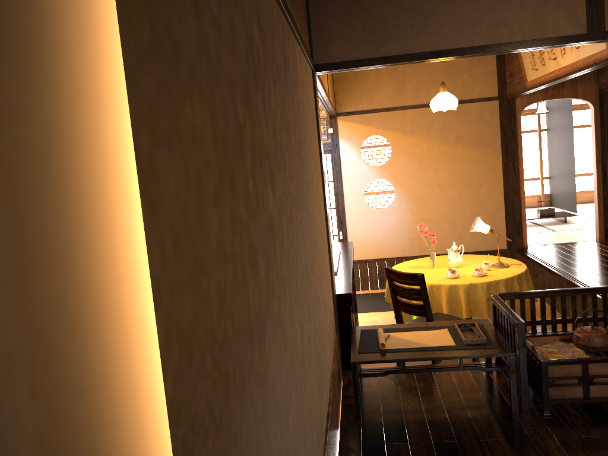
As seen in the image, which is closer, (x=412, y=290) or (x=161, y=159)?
(x=161, y=159)

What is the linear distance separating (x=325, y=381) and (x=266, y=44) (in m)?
1.57

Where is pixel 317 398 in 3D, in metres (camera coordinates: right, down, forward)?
(0.05, 0.71, 2.02)

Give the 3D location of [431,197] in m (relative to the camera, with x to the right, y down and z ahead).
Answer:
(1.75, -0.21, 7.18)

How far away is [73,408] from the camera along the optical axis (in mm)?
496

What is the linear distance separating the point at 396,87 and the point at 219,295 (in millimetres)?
6666

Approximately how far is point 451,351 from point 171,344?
2567 mm

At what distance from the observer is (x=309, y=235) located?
7.31 feet

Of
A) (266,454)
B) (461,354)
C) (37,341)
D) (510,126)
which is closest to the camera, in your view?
(37,341)

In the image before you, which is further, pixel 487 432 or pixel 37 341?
pixel 487 432

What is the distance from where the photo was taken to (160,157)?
605 millimetres

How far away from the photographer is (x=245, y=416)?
896 mm

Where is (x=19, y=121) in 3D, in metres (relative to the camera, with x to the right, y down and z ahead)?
(-0.24, -0.08, 0.45)

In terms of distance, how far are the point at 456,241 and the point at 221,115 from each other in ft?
22.0

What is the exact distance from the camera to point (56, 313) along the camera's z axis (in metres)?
0.48

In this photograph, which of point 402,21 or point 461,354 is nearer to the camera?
point 461,354

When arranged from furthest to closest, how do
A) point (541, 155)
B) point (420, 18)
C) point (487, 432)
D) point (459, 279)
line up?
point (541, 155)
point (459, 279)
point (420, 18)
point (487, 432)

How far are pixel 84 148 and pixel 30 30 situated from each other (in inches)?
5.0

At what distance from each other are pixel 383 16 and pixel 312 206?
148cm

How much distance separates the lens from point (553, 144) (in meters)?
10.7

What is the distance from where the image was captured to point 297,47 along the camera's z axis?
2.41 metres

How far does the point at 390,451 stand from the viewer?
8.47 feet

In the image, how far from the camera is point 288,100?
1.91 meters
